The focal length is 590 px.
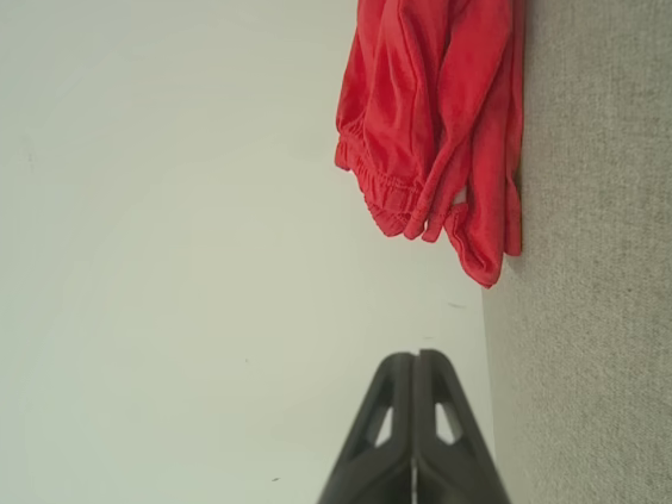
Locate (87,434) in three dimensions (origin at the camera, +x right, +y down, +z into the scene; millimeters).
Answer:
(-261, 193, 641)

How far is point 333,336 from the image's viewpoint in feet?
2.101

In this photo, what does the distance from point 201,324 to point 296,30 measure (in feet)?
1.004

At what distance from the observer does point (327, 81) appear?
1.952 ft

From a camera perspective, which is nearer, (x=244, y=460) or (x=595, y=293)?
(x=595, y=293)

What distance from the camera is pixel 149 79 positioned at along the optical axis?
61.1cm

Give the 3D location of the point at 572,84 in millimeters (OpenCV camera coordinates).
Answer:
(84, -60, 209)

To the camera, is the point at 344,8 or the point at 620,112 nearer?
the point at 620,112

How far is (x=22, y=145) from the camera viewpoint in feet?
1.897

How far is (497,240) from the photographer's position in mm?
270

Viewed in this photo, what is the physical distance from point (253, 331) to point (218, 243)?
9.8 centimetres

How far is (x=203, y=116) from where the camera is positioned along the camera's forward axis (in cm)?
61.5

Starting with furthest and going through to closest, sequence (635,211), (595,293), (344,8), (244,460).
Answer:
(244,460) → (344,8) → (595,293) → (635,211)

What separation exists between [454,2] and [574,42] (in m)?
0.071

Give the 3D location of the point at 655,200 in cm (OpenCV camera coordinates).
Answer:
(9.1, -1.6, 15.9)

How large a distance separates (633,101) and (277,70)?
1.531ft

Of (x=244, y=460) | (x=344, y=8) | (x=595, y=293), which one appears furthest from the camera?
(x=244, y=460)

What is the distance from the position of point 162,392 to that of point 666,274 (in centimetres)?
60.7

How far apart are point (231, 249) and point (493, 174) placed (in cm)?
40.9

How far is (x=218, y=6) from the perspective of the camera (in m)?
0.596

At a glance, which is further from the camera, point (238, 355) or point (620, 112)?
point (238, 355)

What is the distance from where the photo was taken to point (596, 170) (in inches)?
7.64

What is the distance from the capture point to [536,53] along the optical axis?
0.790 feet
